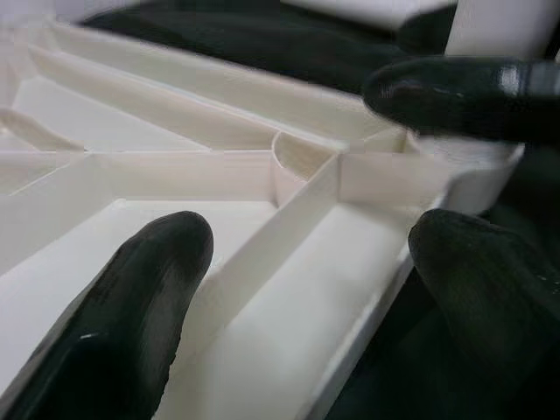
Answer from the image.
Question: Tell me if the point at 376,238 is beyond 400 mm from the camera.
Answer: No.

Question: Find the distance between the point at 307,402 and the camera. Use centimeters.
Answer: It's roughly 10.1 cm from the lens.

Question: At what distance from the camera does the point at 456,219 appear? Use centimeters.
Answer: It's 8.8 cm away.

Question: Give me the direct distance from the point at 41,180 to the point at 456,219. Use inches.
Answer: 7.8 in or so.

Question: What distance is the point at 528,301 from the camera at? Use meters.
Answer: Its depth is about 0.061 m.

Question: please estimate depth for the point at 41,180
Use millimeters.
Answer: 185 mm or so.

